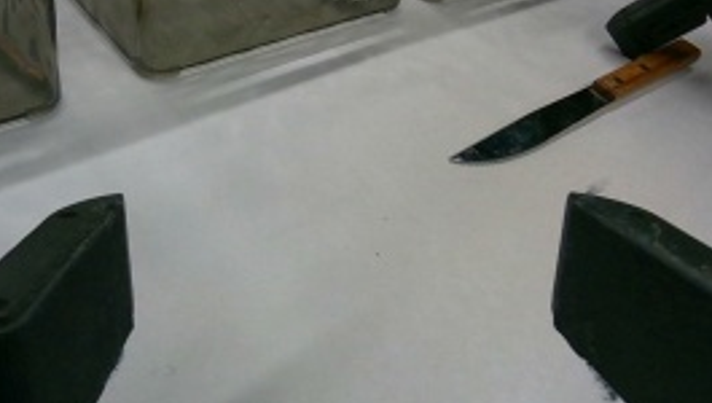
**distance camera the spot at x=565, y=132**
The estimated depth of the spot at x=565, y=132 from the camera is 27.0 cm.

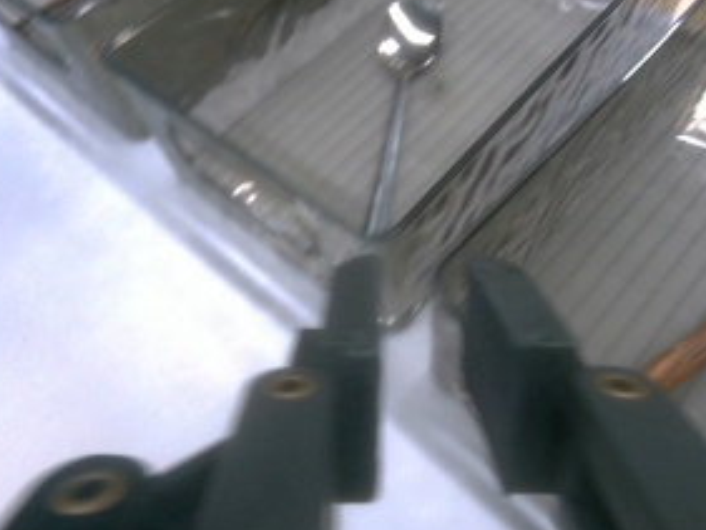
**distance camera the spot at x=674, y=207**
The estimated depth of the spot at x=674, y=207 from the camera is 24.4 cm.

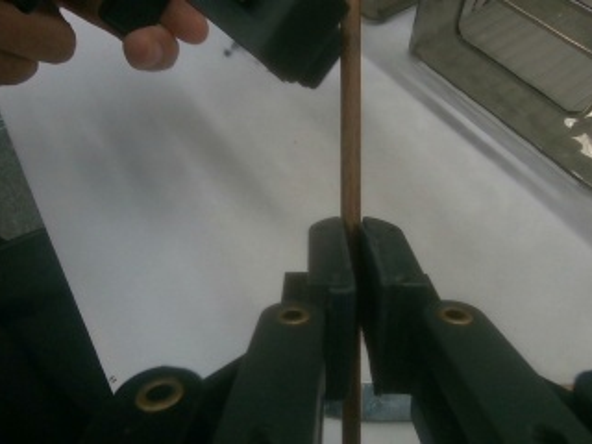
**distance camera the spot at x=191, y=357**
The estimated depth of the spot at x=191, y=357 from the camera is 17.2 cm.

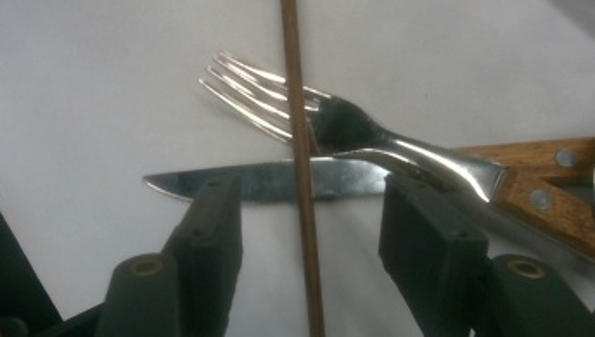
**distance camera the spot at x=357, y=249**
The estimated depth of the spot at x=357, y=249 from the camera is 13.0 cm.

